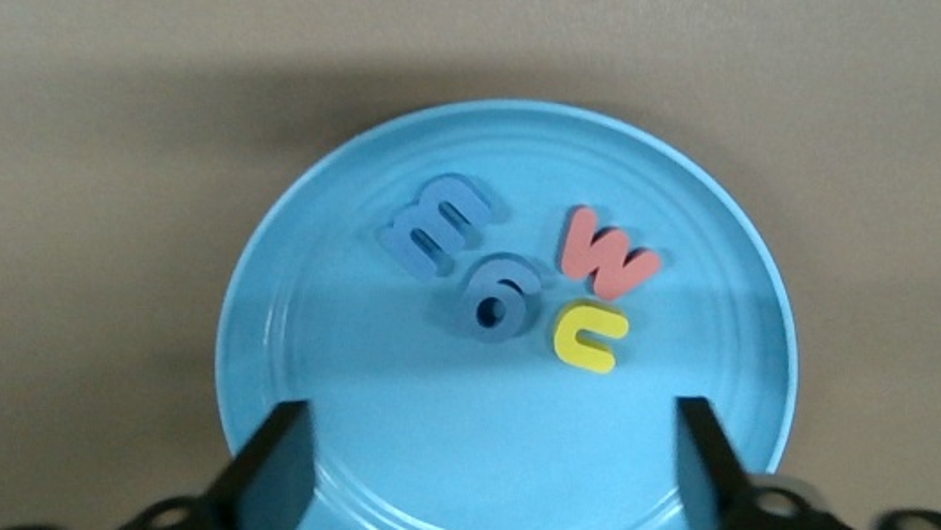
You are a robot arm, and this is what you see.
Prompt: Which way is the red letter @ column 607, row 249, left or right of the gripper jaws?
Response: right

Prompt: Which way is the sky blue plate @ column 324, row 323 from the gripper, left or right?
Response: left

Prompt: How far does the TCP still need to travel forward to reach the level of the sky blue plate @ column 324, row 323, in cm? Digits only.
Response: 8.1

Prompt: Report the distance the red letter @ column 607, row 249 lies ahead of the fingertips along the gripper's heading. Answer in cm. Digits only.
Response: 7.9

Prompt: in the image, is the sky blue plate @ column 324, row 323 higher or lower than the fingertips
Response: higher

